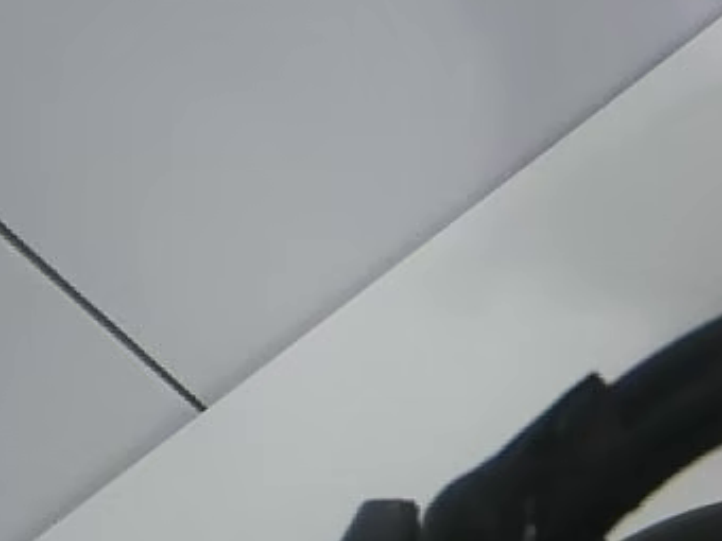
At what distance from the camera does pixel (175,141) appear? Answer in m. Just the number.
0.405
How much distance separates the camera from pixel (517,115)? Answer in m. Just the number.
0.454
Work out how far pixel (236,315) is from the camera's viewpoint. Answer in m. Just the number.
0.452
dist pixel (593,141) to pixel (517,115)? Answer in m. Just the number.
0.035
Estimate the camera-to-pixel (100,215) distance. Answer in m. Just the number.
0.409
